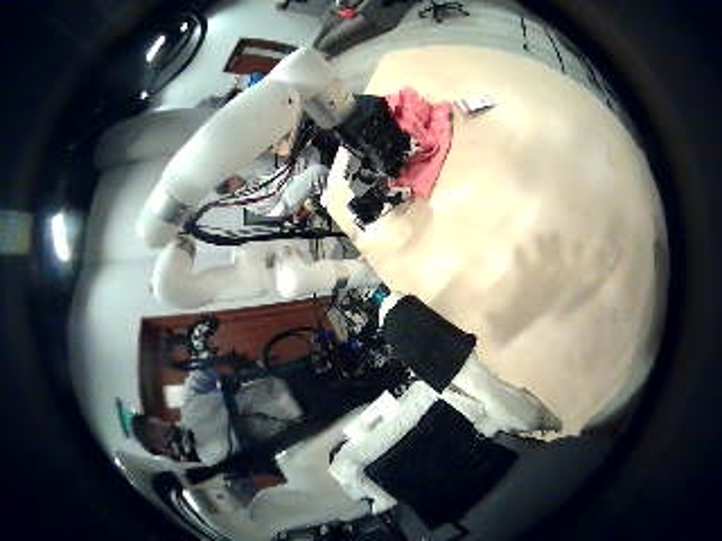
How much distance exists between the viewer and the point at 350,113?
190 millimetres

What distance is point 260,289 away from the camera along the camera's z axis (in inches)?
15.86

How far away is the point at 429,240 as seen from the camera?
0.37m

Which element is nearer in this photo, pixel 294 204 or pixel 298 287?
pixel 298 287

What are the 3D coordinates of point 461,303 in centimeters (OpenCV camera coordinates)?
(22.3, 7.9, 31.9)

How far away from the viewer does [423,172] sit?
35.1cm

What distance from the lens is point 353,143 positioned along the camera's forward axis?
9.90 inches

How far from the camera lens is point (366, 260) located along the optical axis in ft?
1.84

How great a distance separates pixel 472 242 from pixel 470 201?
0.272 ft

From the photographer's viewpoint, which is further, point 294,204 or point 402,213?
point 294,204

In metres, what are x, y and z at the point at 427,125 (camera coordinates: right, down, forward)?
(0.169, -0.333, 0.307)

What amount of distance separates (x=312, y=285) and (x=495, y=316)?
423mm

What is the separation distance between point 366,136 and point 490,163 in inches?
9.73

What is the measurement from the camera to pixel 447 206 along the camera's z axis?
32.9 cm

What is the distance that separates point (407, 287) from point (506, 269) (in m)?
0.24

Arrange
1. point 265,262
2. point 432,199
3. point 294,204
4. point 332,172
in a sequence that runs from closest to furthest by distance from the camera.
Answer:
1. point 432,199
2. point 265,262
3. point 332,172
4. point 294,204

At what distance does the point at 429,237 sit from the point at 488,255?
5.38 inches

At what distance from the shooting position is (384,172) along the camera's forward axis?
12.16 inches

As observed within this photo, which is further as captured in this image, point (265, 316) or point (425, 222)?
point (265, 316)

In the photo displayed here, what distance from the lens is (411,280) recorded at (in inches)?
16.49

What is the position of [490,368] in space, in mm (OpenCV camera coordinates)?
(280, 213, 256)

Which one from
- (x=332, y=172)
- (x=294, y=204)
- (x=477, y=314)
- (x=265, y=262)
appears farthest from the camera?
(x=294, y=204)

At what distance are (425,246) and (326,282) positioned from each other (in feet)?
0.90
